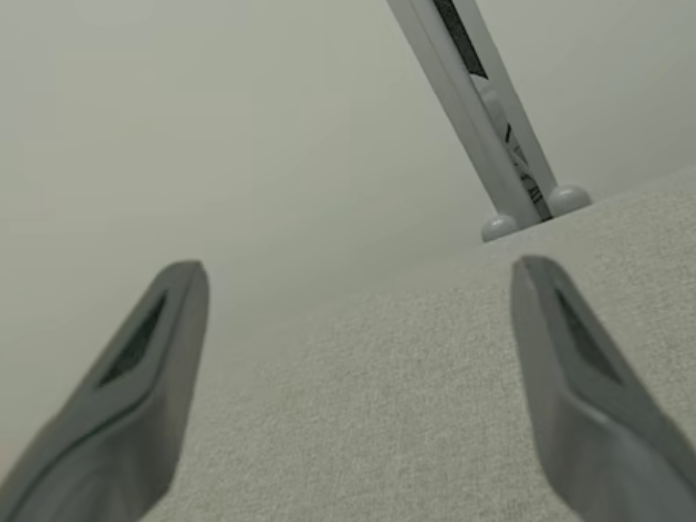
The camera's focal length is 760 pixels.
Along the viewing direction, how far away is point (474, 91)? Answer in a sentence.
The camera sees point (474, 91) at a depth of 70.9 cm.
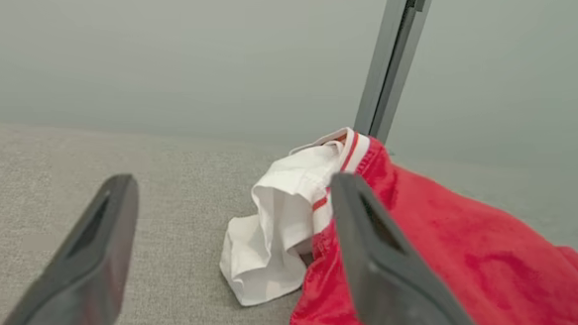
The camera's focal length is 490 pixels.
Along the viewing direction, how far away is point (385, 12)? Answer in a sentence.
The camera sees point (385, 12) at a depth of 72.6 cm.
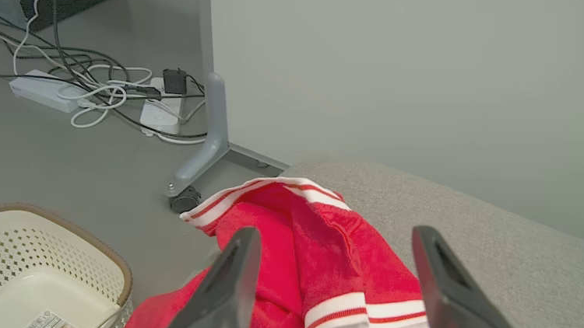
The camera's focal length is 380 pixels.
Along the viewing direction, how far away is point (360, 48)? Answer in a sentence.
The camera sees point (360, 48) at a depth of 66.7 cm.
